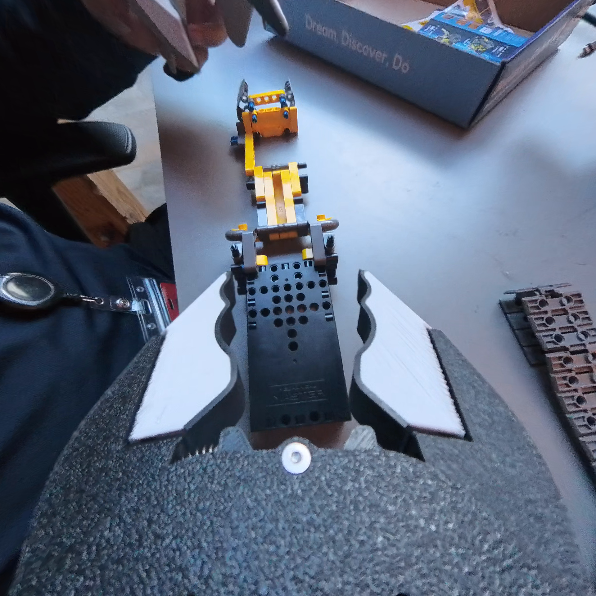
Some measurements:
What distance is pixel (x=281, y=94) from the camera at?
The camera is 25.4 centimetres from pixel (x=281, y=94).
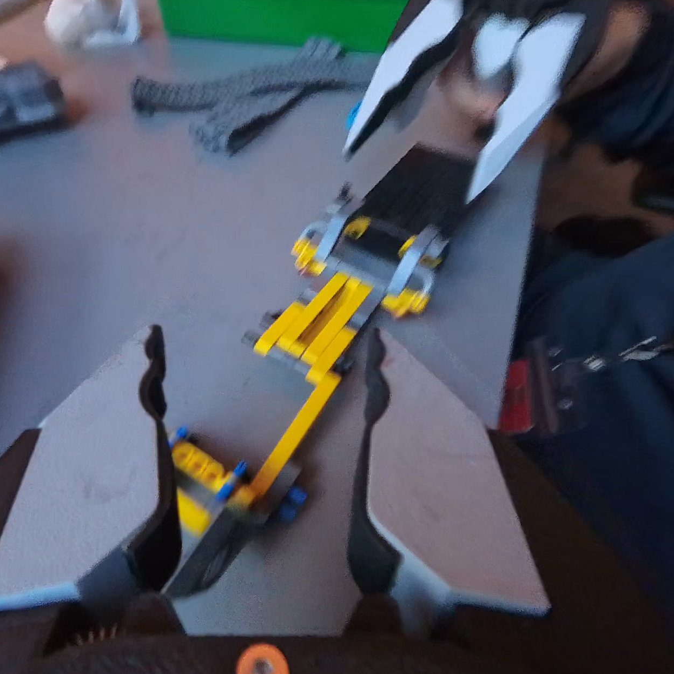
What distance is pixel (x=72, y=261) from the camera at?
The camera is 26.5 centimetres from pixel (x=72, y=261).
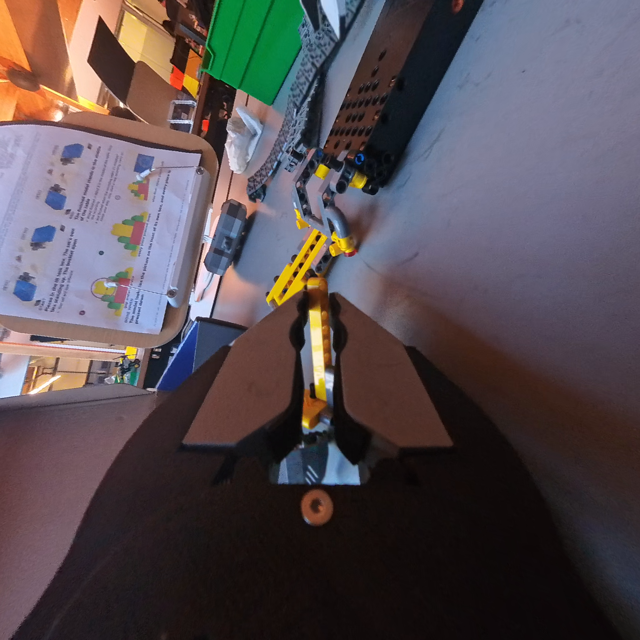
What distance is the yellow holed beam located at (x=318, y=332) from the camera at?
The camera is 14.2 centimetres from the yellow holed beam located at (x=318, y=332).
